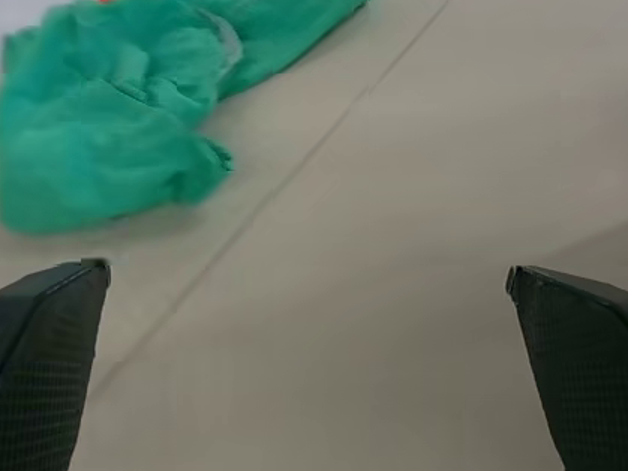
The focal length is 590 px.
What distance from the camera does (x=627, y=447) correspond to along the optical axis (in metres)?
0.07

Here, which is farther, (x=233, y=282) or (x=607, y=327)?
(x=233, y=282)

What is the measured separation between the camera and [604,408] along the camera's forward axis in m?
0.08

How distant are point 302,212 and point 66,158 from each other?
0.13m

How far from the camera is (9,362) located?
2.45 inches

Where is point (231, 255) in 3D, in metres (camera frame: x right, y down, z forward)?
(-0.040, 0.010, 0.284)

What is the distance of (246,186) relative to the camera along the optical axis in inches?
12.63

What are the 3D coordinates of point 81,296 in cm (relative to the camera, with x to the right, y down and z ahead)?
(-3.5, 0.9, 8.6)

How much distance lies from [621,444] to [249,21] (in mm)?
404

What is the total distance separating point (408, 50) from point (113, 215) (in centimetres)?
21.8

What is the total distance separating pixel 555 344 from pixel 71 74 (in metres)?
0.38

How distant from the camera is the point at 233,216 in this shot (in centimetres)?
30.5

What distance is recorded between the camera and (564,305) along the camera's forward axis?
88 millimetres

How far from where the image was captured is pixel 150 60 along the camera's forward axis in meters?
0.41

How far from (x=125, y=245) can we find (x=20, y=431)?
0.25 m

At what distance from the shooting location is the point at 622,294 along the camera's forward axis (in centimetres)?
8.2

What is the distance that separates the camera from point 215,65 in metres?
0.38

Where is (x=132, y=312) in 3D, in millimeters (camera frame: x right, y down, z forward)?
(-86, 37, 272)

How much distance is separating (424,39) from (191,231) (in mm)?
209
